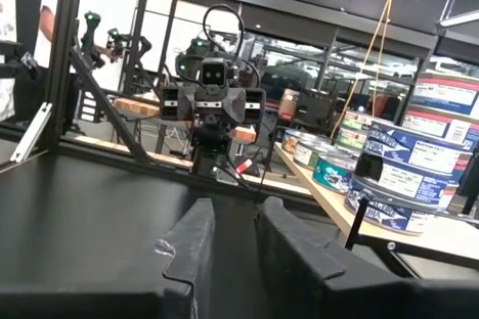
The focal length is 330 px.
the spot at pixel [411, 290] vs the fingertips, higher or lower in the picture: lower
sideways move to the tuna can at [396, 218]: right: 17 cm
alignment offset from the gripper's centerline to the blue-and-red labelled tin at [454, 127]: right: 27 cm, down: 4 cm
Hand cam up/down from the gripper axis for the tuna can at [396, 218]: down
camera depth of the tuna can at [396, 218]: 32 cm
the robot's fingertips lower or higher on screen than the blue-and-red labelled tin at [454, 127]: lower
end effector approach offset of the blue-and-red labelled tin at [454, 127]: 27 cm
